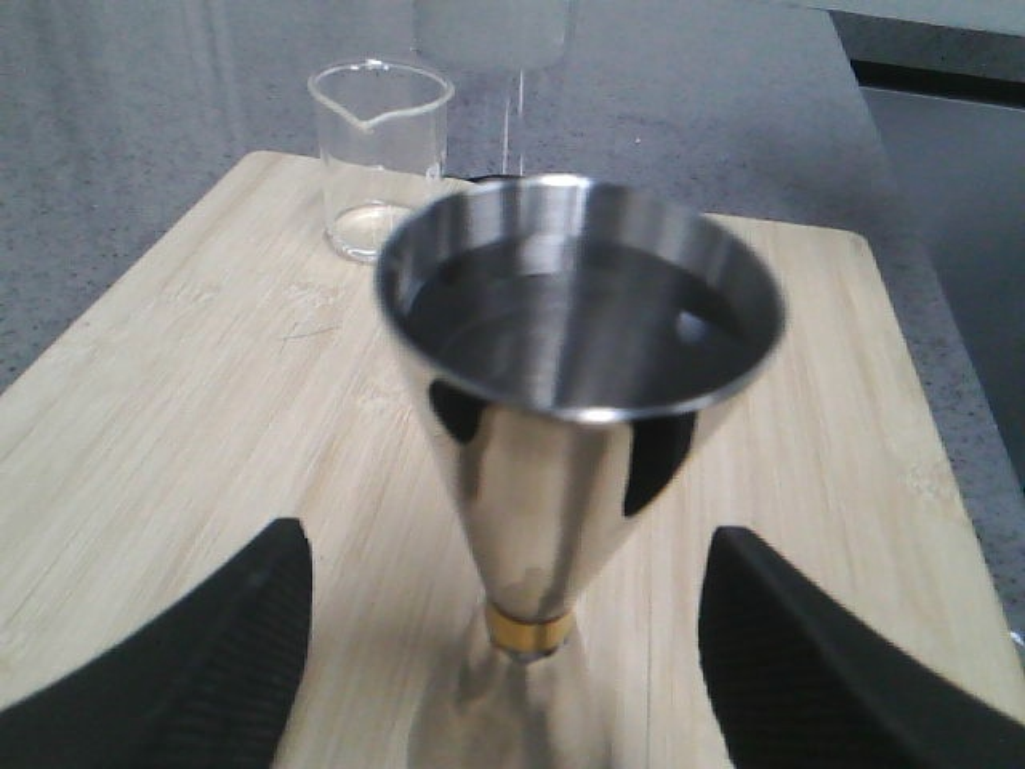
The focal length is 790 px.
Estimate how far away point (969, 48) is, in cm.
68.2
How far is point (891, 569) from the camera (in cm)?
20.7
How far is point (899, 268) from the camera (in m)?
0.363
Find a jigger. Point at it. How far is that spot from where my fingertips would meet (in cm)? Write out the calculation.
Where the fingertips would meet: pixel (510, 577), depth ≈ 11.6 cm
Jigger: pixel (578, 321), depth ≈ 11.2 cm
Ahead = object depth - fingertip depth = 11.2 - 11.6 = -0.4 cm
Right of the fingertips ≈ 1.0 cm
Down from the fingertips ≈ -3.7 cm
Distance = √(ahead² + right² + down²) = √((-0.4)² + 1.0² + (-3.7)²) = 3.9 cm
